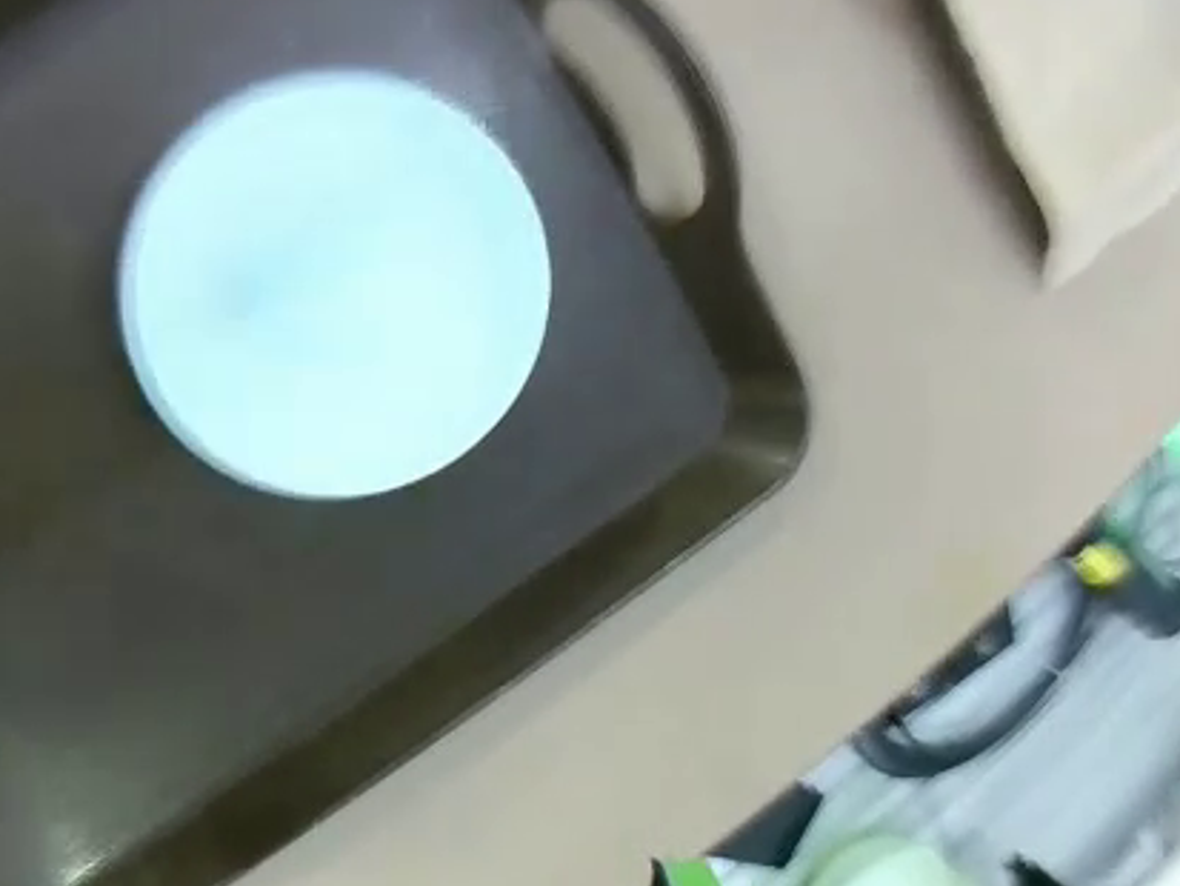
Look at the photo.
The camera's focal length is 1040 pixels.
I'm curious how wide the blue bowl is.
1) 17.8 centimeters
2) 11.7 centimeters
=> 2
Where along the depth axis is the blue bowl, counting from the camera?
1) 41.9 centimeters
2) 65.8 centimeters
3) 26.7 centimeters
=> 3
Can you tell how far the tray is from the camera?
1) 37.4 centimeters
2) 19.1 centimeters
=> 1
